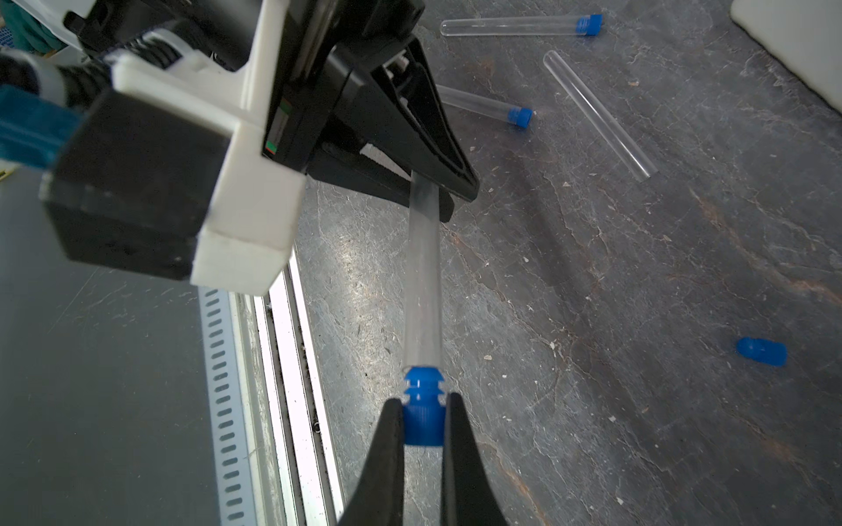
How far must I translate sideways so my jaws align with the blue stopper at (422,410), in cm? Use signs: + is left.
-0.2
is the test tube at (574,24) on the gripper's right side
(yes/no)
Yes.
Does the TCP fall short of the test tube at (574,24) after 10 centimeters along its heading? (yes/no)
Yes.
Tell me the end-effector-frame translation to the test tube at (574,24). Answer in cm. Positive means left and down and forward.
-16.0, -15.0, 30.4
